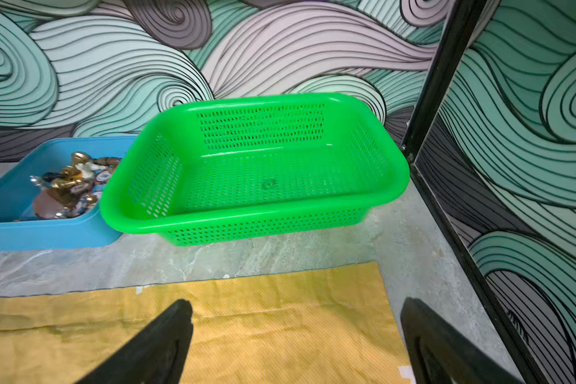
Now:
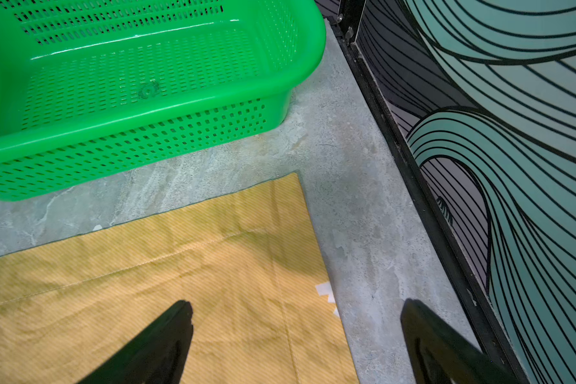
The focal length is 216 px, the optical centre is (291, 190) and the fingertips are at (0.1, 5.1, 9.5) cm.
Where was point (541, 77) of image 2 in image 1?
out of view
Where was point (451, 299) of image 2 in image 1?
out of view
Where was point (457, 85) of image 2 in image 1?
[514, 213]
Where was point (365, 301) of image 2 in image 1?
out of view
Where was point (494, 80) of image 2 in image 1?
[547, 215]
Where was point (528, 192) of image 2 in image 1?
out of view
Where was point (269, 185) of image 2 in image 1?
[354, 268]
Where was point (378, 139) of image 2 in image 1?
[444, 245]
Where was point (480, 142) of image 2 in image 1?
[545, 264]
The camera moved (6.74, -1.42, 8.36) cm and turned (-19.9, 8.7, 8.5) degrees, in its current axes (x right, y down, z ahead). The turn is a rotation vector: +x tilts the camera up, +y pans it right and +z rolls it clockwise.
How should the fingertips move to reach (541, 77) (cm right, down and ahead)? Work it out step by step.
Same point in image 1: out of view, so can't triangulate
Depth ≈ 16.1 cm
Right of the camera ≈ 18.7 cm
Down from the camera ≈ -7.9 cm
Offset = (right, down, depth) - fingertips = (18.7, -7.9, 16.1) - (0.1, 5.1, 9.5) = (18.6, -13.0, 6.6) cm
Between the fingers? no
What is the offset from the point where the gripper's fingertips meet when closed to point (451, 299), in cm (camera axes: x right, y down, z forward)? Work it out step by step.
Same point in image 1: out of view, so can't triangulate
Depth ≈ 19.3 cm
Right of the camera ≈ 14.3 cm
Down from the camera ≈ 9.1 cm
Offset = (right, down, depth) - fingertips = (14.3, 9.1, 19.3) - (0.1, 5.1, 9.5) = (14.2, 4.0, 9.8) cm
Between the fingers? no
